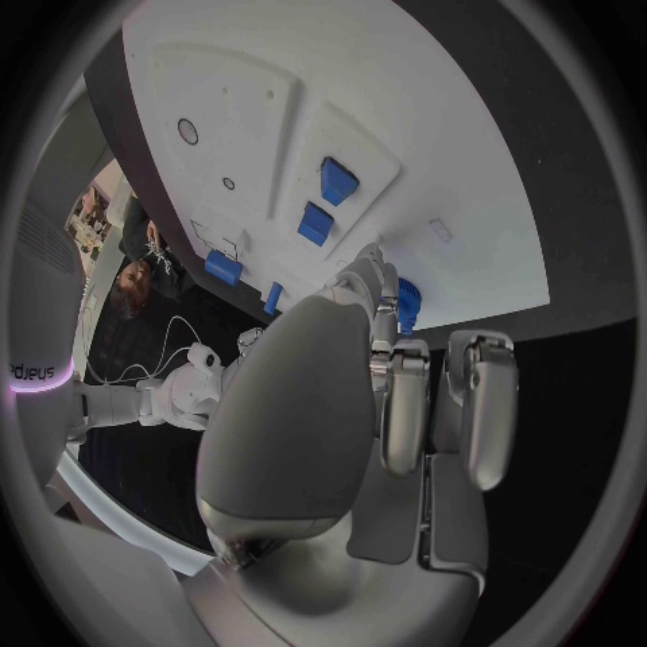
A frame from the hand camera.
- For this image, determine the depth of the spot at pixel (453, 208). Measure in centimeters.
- 8.8 centimetres
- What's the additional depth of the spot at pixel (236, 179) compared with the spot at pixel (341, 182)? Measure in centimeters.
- 3.1 centimetres
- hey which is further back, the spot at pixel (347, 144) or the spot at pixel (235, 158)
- the spot at pixel (235, 158)
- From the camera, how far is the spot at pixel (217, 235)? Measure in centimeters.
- 18.4 centimetres
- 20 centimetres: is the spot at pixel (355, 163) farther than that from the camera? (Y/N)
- N
